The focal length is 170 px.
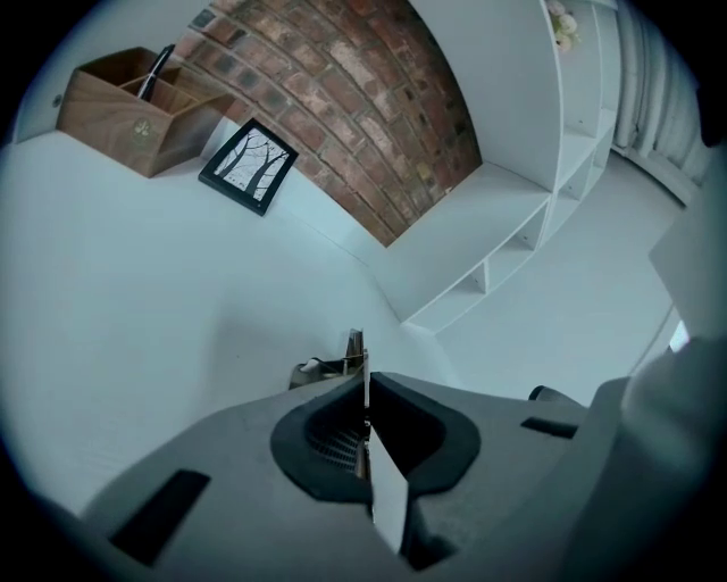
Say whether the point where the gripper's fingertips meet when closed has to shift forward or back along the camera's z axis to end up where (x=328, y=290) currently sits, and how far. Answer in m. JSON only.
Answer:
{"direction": "forward", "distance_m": 0.157}

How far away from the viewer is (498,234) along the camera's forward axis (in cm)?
32.8

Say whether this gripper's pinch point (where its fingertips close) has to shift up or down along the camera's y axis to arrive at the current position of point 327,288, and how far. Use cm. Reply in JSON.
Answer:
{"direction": "up", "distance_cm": 5.5}

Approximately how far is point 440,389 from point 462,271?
1.144 ft

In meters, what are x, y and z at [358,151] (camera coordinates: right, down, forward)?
(-0.017, -0.342, 0.360)

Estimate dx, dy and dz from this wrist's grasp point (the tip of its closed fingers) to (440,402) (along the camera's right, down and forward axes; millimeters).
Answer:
(24, -4, -47)

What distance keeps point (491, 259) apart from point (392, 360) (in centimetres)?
56.0

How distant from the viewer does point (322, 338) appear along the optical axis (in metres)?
0.186

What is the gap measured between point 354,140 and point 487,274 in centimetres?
48.8

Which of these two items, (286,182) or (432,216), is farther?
(432,216)

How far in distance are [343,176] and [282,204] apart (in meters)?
0.179

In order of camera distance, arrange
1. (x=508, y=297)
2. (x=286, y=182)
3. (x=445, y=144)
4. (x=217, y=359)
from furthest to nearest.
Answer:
(x=508, y=297), (x=445, y=144), (x=286, y=182), (x=217, y=359)

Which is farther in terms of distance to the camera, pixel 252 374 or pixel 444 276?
pixel 444 276

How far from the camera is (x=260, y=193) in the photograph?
0.223 meters

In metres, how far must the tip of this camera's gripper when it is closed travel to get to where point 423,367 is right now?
0.290

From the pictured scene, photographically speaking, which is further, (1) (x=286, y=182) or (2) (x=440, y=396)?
(1) (x=286, y=182)

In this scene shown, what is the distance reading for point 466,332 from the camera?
22.33 inches

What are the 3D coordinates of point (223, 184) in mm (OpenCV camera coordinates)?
(-201, -148, 179)

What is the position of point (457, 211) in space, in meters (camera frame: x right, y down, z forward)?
(0.249, -0.209, 0.410)

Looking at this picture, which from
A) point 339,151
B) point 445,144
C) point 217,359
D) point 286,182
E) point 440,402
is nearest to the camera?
point 440,402

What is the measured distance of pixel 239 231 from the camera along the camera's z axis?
0.181m

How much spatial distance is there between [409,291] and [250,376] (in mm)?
384

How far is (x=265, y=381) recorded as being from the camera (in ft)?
0.347

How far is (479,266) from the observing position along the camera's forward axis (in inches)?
15.69

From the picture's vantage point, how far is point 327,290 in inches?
10.36

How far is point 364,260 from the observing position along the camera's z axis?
52.1 centimetres

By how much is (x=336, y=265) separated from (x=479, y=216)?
0.373 metres
